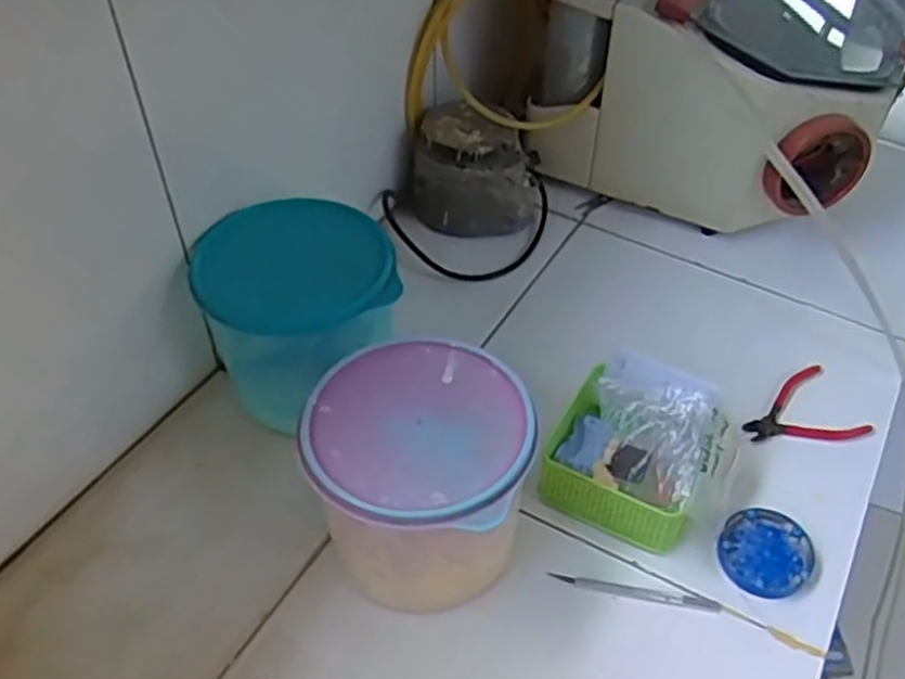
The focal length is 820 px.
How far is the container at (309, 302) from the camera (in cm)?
72.5
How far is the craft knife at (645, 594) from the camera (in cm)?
67.2
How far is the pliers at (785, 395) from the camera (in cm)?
80.8
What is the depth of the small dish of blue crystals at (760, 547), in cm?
69.8
